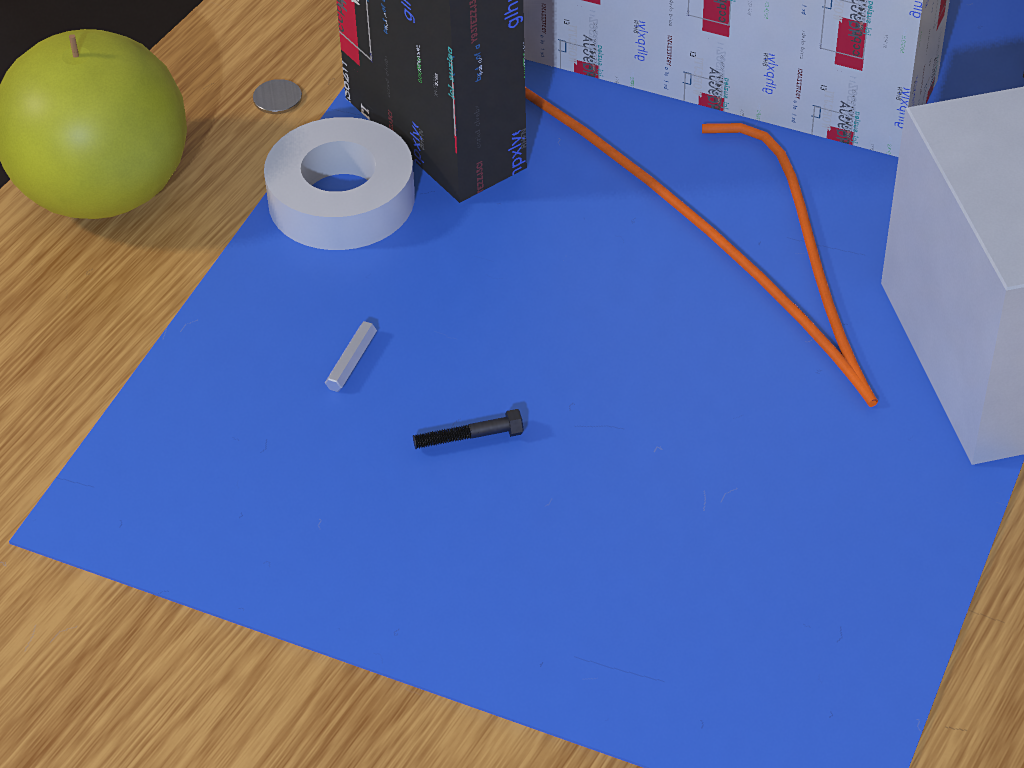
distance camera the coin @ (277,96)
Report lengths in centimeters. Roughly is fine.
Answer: around 104cm
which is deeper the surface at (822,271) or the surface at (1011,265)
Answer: the surface at (822,271)
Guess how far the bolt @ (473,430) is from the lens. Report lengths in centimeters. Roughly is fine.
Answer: around 89cm
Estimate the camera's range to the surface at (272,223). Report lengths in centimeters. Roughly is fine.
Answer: around 98cm
